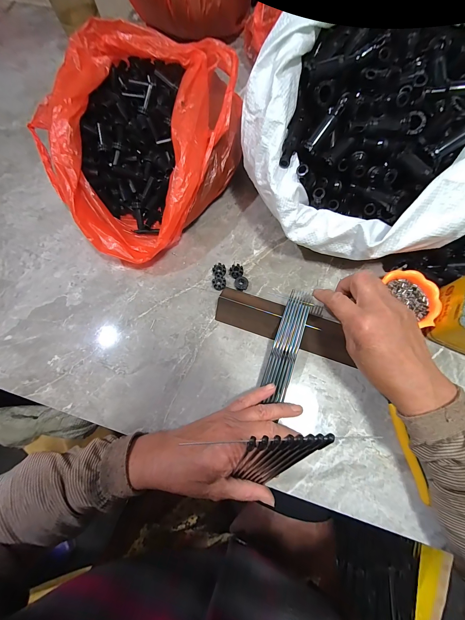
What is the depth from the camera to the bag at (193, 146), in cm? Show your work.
Opposite edges: (137, 24), (137, 266)
Real size parallel to the image plane ≈ 35.0 cm
Size in the image = 266 - 24 = 242 px
Focal length ≈ 260 px
Depth = focal length × real size / size in the image = 260 × 35.0 / 242 = 37.6 cm
